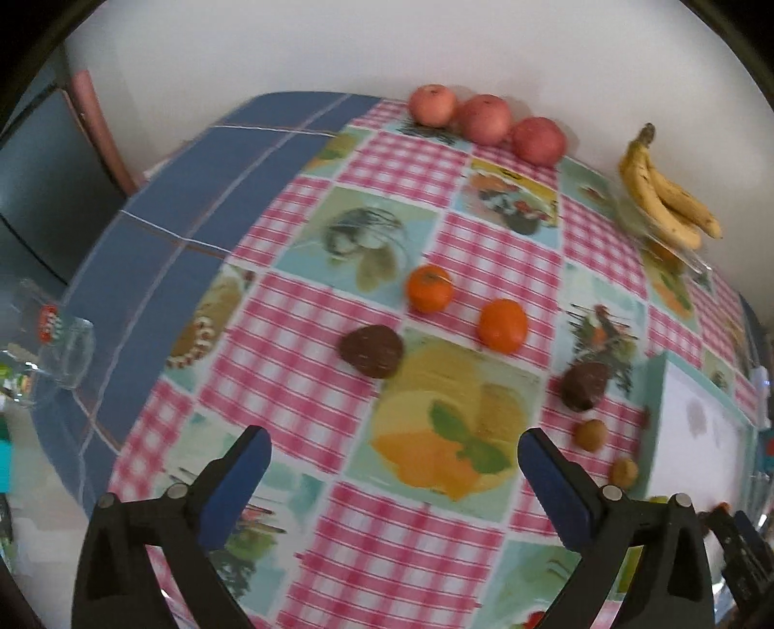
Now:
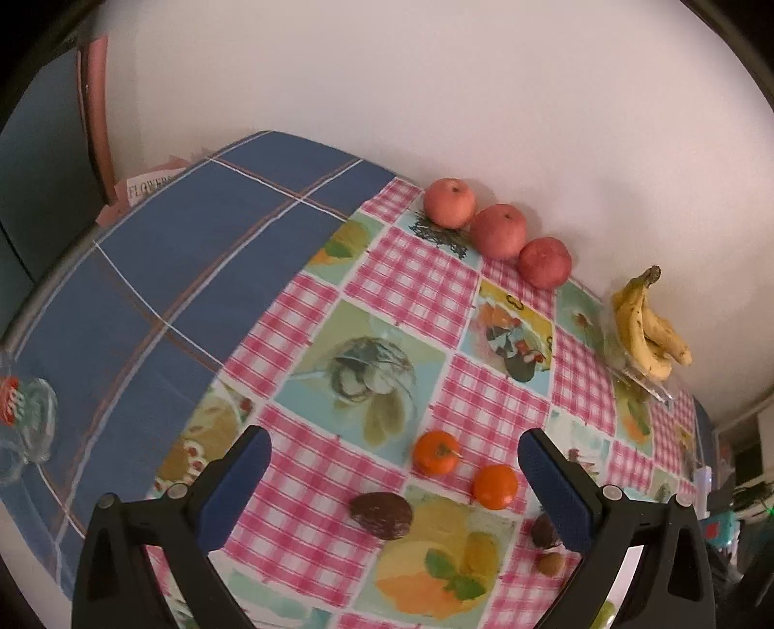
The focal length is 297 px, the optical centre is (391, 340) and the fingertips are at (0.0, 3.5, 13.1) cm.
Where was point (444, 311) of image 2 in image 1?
[434, 181]
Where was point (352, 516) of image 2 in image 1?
[343, 357]
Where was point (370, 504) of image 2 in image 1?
[357, 336]
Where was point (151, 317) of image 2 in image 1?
[173, 239]
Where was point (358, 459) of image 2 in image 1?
[351, 305]
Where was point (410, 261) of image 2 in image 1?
[398, 150]
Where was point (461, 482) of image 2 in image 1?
[466, 326]
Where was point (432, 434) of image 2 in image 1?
[422, 269]
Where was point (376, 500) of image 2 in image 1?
[364, 332]
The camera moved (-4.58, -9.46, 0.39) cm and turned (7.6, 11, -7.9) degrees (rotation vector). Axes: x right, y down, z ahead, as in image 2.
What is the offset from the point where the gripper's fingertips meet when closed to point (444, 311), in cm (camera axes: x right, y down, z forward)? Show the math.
In image 1: (434, 181)
Lens distortion: too large to triangulate
Depth: about 29.9 cm
Right of the camera = (x - centre x) * depth / focal length = (444 - 391) * 29.9 / 297 = 5.3 cm
Down from the camera = (y - centre y) * depth / focal length = (311 - 340) * 29.9 / 297 = -2.9 cm
Offset = (right, down, depth) - fingertips = (5.3, -2.9, 29.9) - (0.0, 3.5, 13.1) = (5.3, -6.4, 16.8) cm
Would closing now pinch that exact spot? no
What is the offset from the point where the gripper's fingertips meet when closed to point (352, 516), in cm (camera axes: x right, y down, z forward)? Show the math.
In image 1: (343, 357)
Lens distortion: too large to triangulate
Depth: about 17.7 cm
Right of the camera: about -2.7 cm
Down from the camera: about 12.0 cm
Offset = (right, down, depth) - fingertips = (-2.7, 12.0, 17.7) - (0.0, 3.5, 13.1) = (-2.7, 8.5, 4.6) cm
Would closing now pinch that exact spot? no
